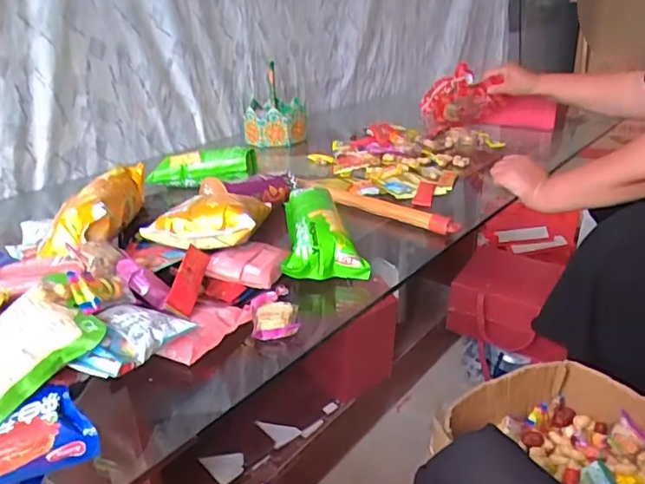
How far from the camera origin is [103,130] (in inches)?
45.43

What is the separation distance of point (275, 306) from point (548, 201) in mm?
551

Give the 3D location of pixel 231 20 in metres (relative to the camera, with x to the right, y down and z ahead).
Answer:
(-0.234, -0.573, 1.378)

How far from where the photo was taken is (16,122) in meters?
1.01

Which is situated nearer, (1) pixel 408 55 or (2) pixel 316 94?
(2) pixel 316 94

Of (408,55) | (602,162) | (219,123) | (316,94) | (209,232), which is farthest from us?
(408,55)

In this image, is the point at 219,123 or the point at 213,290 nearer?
the point at 213,290

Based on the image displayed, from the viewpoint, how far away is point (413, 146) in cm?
115.8

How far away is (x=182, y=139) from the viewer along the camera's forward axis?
4.274 feet

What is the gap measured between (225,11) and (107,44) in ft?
1.18

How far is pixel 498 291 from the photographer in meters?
1.06

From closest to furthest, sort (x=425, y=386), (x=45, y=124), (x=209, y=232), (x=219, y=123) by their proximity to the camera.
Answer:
(x=209, y=232) < (x=45, y=124) < (x=425, y=386) < (x=219, y=123)

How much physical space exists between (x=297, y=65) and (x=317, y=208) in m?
0.97

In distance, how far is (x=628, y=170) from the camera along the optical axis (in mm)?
775

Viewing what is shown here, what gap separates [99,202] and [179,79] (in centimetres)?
73.8

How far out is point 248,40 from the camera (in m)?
1.42

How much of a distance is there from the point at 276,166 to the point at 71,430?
3.095ft

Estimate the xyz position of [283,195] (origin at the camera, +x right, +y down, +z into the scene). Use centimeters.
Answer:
(-6.7, -7.9, 90.6)

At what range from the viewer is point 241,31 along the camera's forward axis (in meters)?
1.40

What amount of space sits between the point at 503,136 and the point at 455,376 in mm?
628

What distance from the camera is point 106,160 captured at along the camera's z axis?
1.17 meters

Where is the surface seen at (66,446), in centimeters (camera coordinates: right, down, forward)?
(-20.5, 16.4, 42.7)

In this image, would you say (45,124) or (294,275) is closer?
(294,275)
